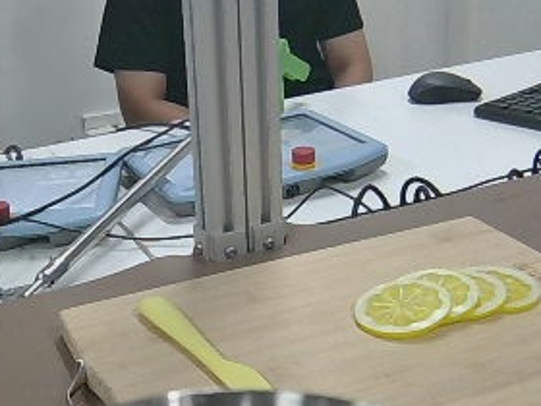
The spot at (35, 213) sits 98.3 centimeters from the camera.
The spot at (74, 87) sits 257.8 centimeters from the camera.
The spot at (256, 229) sits 68.2 centimeters from the camera.
